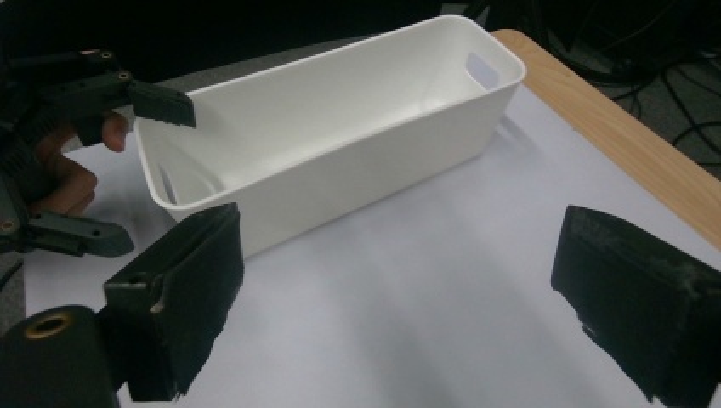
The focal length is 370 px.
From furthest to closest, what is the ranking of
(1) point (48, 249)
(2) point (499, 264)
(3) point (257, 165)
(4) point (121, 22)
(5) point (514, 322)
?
(4) point (121, 22)
(3) point (257, 165)
(2) point (499, 264)
(5) point (514, 322)
(1) point (48, 249)

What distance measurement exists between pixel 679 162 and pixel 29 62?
55.4cm

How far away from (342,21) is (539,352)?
1.23 meters

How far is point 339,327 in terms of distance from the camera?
0.875ft

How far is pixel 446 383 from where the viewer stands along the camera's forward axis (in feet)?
0.82

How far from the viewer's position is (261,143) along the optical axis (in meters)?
0.32

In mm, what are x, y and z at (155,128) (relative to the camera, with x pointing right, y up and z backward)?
(-144, 53, -259)

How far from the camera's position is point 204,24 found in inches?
41.79

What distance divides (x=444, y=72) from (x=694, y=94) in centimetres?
154.6

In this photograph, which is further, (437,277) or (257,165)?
(257,165)

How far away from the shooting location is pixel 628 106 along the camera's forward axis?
1.32 metres

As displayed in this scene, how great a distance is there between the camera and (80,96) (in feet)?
0.71

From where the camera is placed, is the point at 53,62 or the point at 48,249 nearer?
the point at 48,249

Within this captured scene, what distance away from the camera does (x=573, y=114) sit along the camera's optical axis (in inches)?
16.56

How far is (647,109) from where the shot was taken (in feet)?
4.33

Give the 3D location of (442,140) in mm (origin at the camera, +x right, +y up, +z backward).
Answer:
(65, 50, -290)

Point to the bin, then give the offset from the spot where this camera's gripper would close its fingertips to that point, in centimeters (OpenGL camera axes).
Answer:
[339, 145], offset (-2.2, 4.3, -12.2)

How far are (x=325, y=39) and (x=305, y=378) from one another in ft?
4.06
